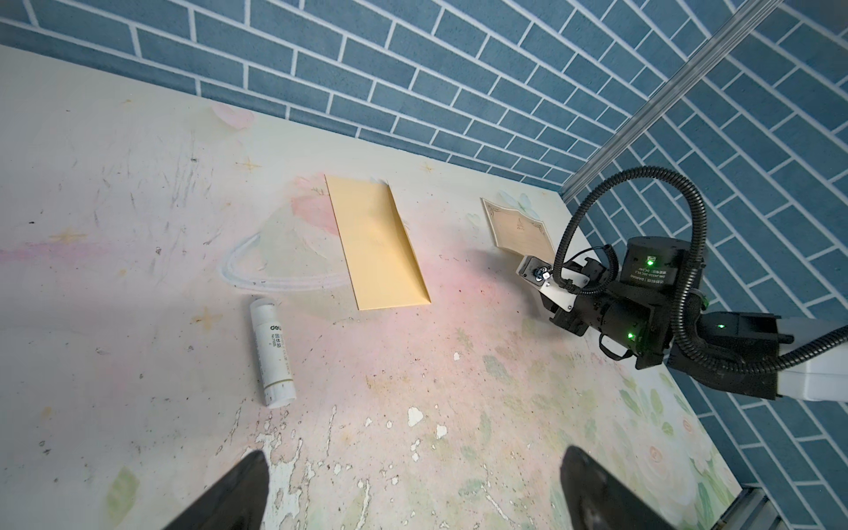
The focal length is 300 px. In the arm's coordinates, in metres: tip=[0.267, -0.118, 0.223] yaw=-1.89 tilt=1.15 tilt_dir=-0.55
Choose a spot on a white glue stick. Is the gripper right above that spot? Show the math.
White glue stick: pixel (278, 383)
Going straight down, the gripper lands at: (292, 501)
Error right in the image ≈ -0.034 m
Error up in the image ≈ 0.080 m
Image right, in the arm's axes = (cos(yaw), sin(yaw)) = (cos(-1.89), sin(-1.89)) = (-0.314, -0.949)
Image up, in the arm's axes = (-sin(yaw), cos(yaw)) = (0.949, -0.314)
Move = error right × image right + error up × image up = -0.034 × (-0.314, -0.949) + 0.080 × (0.949, -0.314) = (0.087, 0.007) m
Target = tip + move = (0.267, -0.118) + (0.087, 0.007) = (0.354, -0.111) m
Distance to move = √(0.087² + 0.007²) = 0.087 m
Lined up (within 0.02 m)? 0.087 ≥ 0.02, so no
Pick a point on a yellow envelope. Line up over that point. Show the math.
Yellow envelope: pixel (387, 278)
Going straight down, the gripper lands at: (292, 501)
Error right in the image ≈ 0.073 m
Error up in the image ≈ 0.239 m
Image right, in the arm's axes = (cos(yaw), sin(yaw)) = (cos(-1.89), sin(-1.89)) = (-0.314, -0.949)
Image up, in the arm's axes = (-sin(yaw), cos(yaw)) = (0.949, -0.314)
Move = error right × image right + error up × image up = 0.073 × (-0.314, -0.949) + 0.239 × (0.949, -0.314) = (0.204, -0.144) m
Target = tip + move = (0.267, -0.118) + (0.204, -0.144) = (0.471, -0.262) m
Distance to move = √(0.204² + (-0.144)²) = 0.250 m
Already lined up (within 0.02 m)? 0.250 ≥ 0.02, so no
